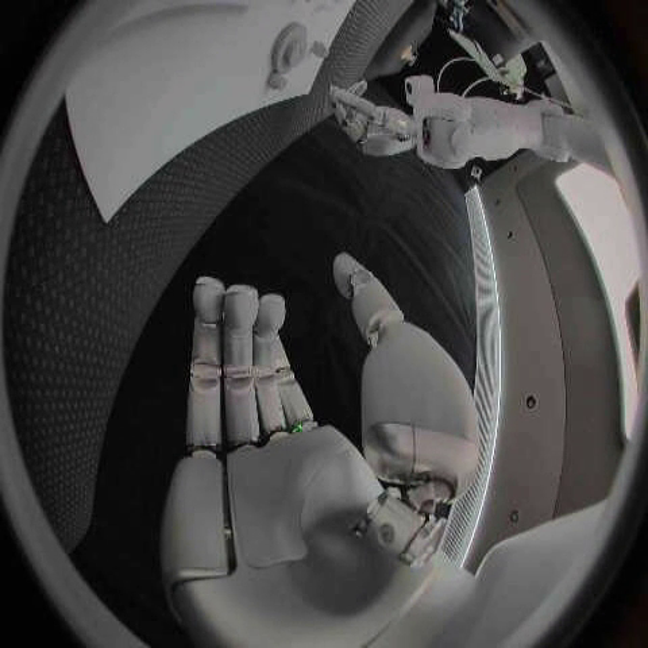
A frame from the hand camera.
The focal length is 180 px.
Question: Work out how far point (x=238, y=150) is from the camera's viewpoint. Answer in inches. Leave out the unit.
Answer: 8.3

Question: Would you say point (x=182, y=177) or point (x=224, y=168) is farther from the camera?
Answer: point (x=224, y=168)

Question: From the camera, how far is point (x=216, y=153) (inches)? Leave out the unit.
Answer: 6.8

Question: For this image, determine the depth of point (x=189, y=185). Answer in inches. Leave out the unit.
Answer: 6.4

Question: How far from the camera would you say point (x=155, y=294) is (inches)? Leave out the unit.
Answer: 7.8

